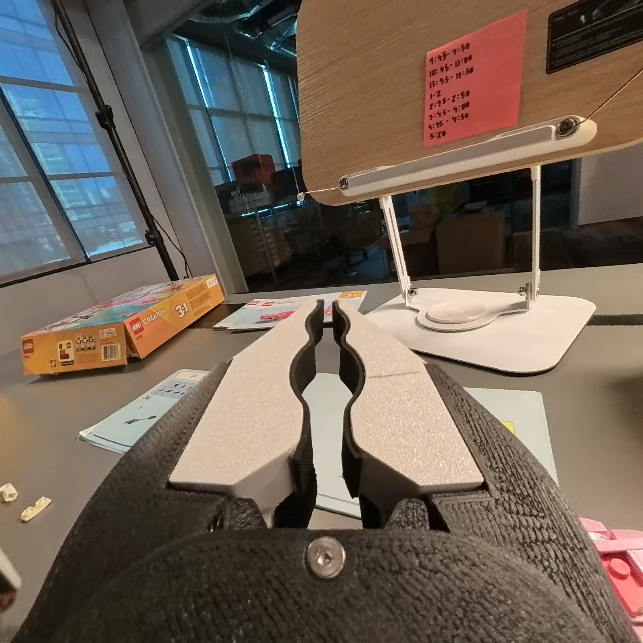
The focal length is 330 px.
Can you tell how far the pale blue booklet @ [529, 427] is from the camera? No need to be exact. approx. 8 inches
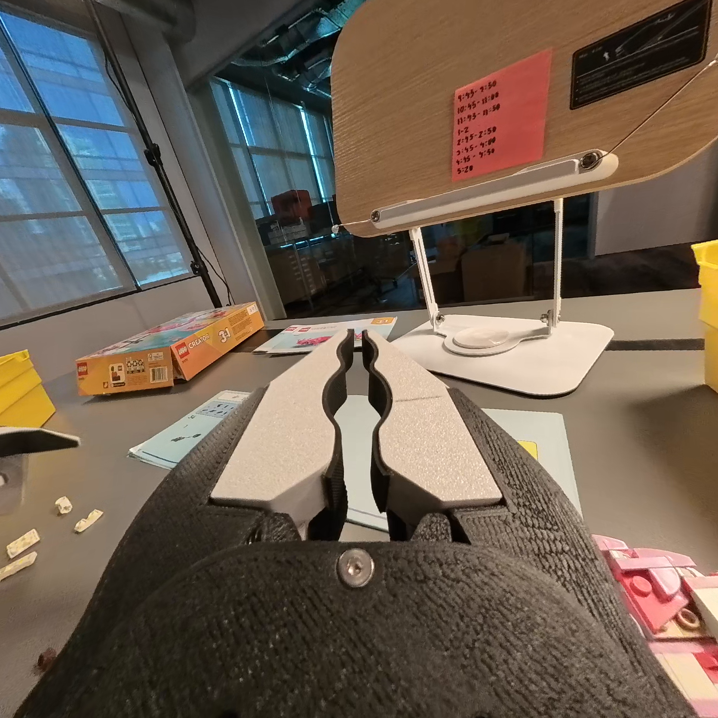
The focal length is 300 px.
Can you tell how far the flat orange toy box @ [167, 346] is from the camera? No need to be exact. approx. 18 inches
